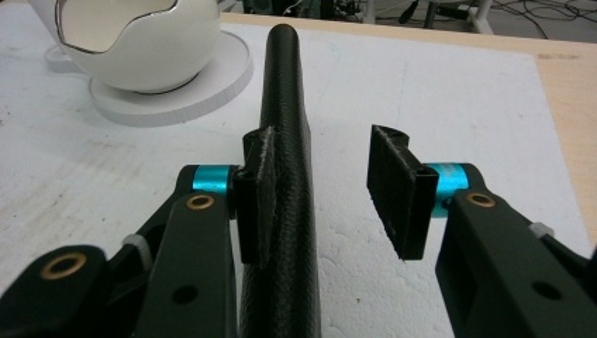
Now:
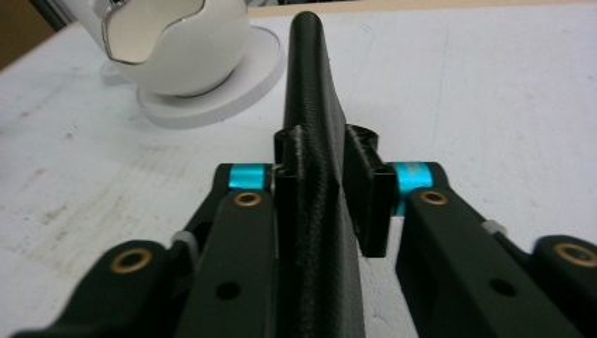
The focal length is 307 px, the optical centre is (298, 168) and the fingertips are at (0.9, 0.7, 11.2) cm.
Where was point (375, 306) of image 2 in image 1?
[332, 316]
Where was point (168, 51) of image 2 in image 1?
[132, 44]
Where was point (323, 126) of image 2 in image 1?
[297, 130]
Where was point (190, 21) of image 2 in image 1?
[160, 17]
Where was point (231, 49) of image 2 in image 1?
[200, 51]
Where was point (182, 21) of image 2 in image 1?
[151, 16]
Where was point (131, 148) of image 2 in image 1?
[77, 142]
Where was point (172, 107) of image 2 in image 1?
[129, 103]
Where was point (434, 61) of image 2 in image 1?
[393, 86]
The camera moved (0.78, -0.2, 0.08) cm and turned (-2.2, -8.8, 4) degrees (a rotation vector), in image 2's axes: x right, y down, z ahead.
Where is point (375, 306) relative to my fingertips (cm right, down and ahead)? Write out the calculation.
In image 1: (332, 316)
Lens distortion: small
Without the rotation = (332, 316) rotated by (2.2, 8.8, -4) degrees = (390, 302)
Disparity in x = 390 - 375 = 15 px
Pixels from centre = 390 - 298 = 92 px
Depth = (focal length * move right - pixels from centre * move ahead) / disparity = (307 * 0.78 - 92 * 0.08) / 15 = (239.46 - 7.36) / 15 = 232.1 / 15 = 15.5 cm
Right of the camera = (x - centre x) * depth / focal length = (375 - 298) * 15.5 / 307 = 3.9 cm
Down from the camera = (y - centre y) * depth / focal length = (306 - 168) * 15.5 / 307 = 7.0 cm
Offset = (right, down, depth) - fingertips = (3.9, 7.0, 15.5) - (0.9, 0.7, 11.2) = (3.0, 6.3, 4.3) cm
Between the fingers? no
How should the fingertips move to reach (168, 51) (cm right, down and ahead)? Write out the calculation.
In image 1: (132, 44)
Lens distortion: small
Without the rotation = (132, 44) rotated by (2.2, 8.8, -4) degrees = (179, 49)
Disparity in x = 179 - 168 = 11 px
Pixels from centre = 179 - 298 = -119 px
Depth = (focal length * move right - pixels from centre * move ahead) / disparity = (307 * 0.78 - (-119) * 0.08) / 11 = (239.46 - (-9.52)) / 11 = 248.98 / 11 = 22.6 cm
Right of the camera = (x - centre x) * depth / focal length = (168 - 298) * 22.6 / 307 = -9.6 cm
Down from the camera = (y - centre y) * depth / focal length = (51 - 168) * 22.6 / 307 = -8.6 cm
Offset = (right, down, depth) - fingertips = (-9.6, -8.6, 22.6) - (0.9, 0.7, 11.2) = (-10.5, -9.3, 11.4) cm
Between the fingers? no
